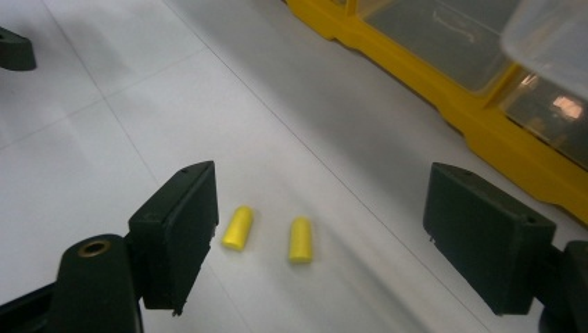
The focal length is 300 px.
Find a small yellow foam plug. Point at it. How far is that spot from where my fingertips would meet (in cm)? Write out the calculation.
Where the fingertips would meet: at (317, 183), depth ~ 11.2 cm
Small yellow foam plug: at (239, 225), depth ~ 16.6 cm
Forward = object depth - fingertip depth = 16.6 - 11.2 = 5.4 cm
Right of the fingertips ~ -3.9 cm
Down from the fingertips ~ 2.6 cm
Total distance = sqrt(forward**2 + right**2 + down**2) = sqrt(5.4**2 + (-3.9)**2 + 2.6**2) = 7.2 cm
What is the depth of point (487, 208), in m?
0.075
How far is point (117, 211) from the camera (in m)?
0.184
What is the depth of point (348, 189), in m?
0.189
